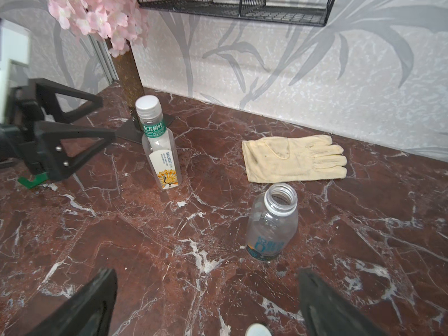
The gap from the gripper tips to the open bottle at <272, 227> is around 19.1 cm.
